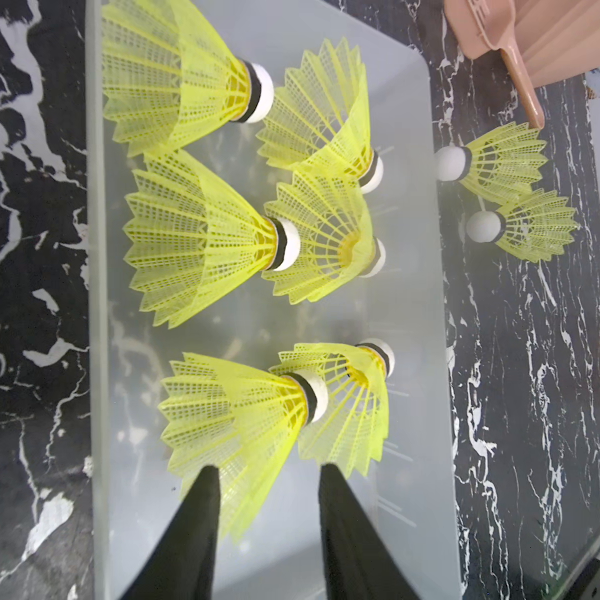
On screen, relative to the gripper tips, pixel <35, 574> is lower.
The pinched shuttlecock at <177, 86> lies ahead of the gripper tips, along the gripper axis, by 7.5 cm.
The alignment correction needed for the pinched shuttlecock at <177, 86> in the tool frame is 3.3 cm to the left and 9.6 cm up.
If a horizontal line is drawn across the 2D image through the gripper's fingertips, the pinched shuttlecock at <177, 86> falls above it.
